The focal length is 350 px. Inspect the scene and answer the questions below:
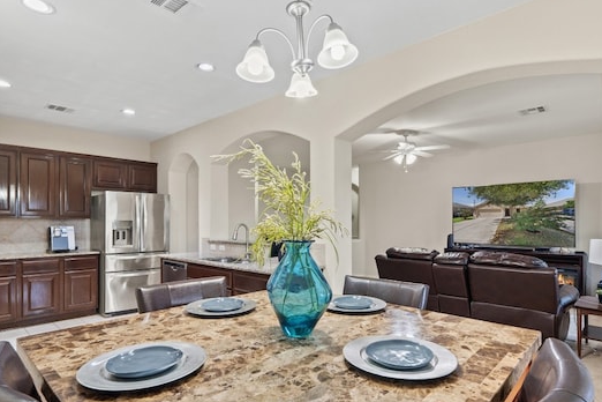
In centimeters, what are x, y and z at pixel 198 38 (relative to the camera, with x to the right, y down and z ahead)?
(-75, -119, 265)

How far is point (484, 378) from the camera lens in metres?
0.92

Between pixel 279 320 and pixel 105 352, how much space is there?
576 millimetres

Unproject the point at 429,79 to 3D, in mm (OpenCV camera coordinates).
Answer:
(938, -880, 2556)

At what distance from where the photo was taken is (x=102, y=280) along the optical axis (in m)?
4.86

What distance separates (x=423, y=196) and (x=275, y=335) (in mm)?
6557

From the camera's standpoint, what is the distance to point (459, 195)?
6657mm

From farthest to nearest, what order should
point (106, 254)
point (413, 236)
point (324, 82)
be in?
point (413, 236), point (106, 254), point (324, 82)

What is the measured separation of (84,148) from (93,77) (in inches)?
90.7

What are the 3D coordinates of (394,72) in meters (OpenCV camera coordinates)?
(0.74, -1.01, 2.78)

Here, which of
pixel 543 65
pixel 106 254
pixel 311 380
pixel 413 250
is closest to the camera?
pixel 311 380

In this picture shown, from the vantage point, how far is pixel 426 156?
6.94 metres

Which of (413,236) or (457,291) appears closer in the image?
(457,291)

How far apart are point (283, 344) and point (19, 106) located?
476 cm

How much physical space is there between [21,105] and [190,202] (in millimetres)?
2488

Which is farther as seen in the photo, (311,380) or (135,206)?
(135,206)

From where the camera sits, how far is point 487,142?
5994 mm

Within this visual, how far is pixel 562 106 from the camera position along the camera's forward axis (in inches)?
161

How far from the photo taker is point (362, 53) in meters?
2.82

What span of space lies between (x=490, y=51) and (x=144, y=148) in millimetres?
5308

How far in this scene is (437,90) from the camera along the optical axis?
8.62 feet

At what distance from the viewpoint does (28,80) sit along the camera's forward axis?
349 centimetres

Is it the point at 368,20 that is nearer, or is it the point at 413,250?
the point at 368,20
